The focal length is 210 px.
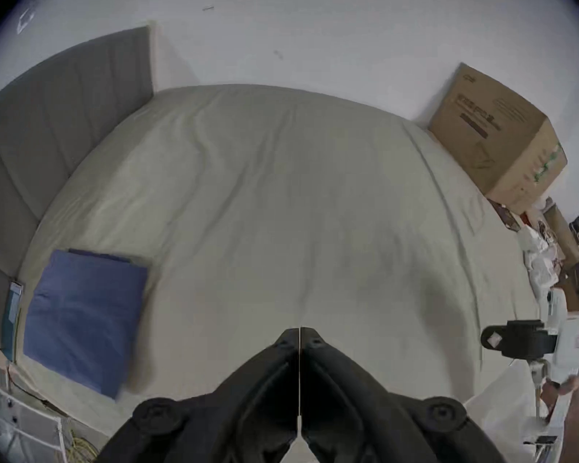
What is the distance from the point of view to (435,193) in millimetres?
492

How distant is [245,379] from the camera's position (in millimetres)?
61

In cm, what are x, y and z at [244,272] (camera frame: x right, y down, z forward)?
(-6.1, 5.5, 27.1)

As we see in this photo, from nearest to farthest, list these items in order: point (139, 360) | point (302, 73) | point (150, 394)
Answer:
1. point (150, 394)
2. point (139, 360)
3. point (302, 73)

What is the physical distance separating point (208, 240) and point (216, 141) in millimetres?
287

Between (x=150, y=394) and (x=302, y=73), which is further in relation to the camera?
(x=302, y=73)

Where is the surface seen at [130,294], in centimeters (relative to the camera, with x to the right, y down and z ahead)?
(-20.4, 7.6, 20.5)

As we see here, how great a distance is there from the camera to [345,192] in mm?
407

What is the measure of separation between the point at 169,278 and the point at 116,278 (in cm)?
7.7

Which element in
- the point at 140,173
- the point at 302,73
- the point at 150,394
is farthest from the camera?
the point at 302,73

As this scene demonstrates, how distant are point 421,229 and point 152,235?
50.6 cm

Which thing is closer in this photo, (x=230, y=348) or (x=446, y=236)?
(x=230, y=348)

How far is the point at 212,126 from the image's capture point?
50.3 cm

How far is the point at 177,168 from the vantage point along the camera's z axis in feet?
1.244

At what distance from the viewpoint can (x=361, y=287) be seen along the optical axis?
0.932 feet

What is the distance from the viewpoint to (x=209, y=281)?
255 millimetres

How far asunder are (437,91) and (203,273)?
1.364m

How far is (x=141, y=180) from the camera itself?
1.144ft

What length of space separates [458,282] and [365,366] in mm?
275

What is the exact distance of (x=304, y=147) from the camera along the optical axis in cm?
48.8

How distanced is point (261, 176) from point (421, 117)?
3.729 ft

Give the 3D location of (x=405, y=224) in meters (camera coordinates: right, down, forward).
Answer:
(0.237, -0.018, 0.384)
